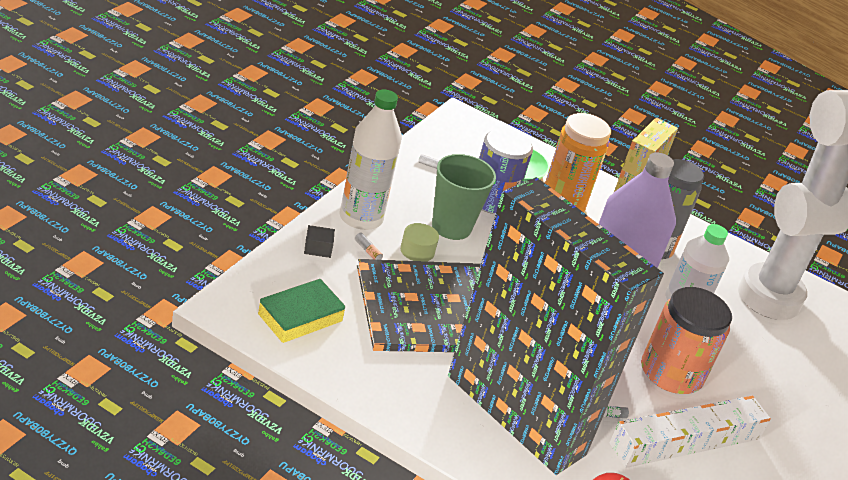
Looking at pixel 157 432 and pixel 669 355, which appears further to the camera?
pixel 157 432

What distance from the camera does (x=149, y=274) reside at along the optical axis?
2.600 m

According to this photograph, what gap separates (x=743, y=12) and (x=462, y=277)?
282.5 centimetres

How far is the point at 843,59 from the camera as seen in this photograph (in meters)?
3.933

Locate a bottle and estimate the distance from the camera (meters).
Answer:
(372,165), 1.619 meters

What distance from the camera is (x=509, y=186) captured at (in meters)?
1.745

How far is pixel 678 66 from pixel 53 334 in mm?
2263

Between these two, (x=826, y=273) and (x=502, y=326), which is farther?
(x=826, y=273)

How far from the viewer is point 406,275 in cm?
161.0

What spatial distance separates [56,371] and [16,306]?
0.204 metres

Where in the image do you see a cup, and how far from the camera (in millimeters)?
(459, 201), 1657 millimeters

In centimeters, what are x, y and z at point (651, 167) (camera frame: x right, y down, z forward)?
(26.7, -8.5, 139.2)

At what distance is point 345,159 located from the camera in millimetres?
3081

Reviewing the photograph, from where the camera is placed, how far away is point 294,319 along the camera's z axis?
147.8cm

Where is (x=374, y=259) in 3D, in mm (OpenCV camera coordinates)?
(-68, 27, 1623)

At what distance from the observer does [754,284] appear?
5.617 feet

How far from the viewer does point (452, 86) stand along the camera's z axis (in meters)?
3.471

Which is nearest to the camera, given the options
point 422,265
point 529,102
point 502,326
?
point 502,326

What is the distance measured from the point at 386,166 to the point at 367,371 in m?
0.305
